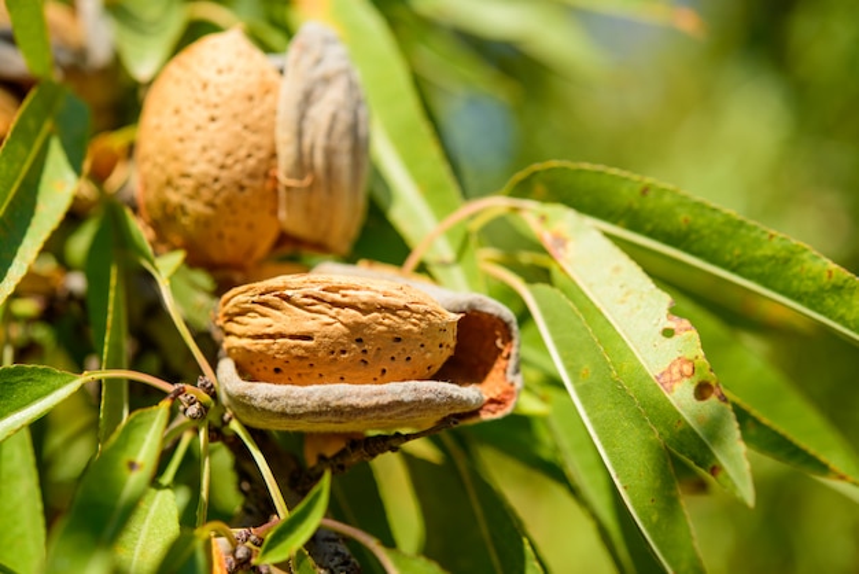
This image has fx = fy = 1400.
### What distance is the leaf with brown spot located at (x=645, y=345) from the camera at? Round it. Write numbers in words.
nineteen centimetres

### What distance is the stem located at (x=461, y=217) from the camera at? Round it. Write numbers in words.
twenty-three centimetres

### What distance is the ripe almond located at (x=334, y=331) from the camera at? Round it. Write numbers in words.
eighteen centimetres

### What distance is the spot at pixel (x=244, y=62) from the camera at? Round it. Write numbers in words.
twenty-one centimetres

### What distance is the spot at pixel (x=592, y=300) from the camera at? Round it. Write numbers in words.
twenty centimetres

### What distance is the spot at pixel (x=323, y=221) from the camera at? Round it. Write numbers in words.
twenty-two centimetres

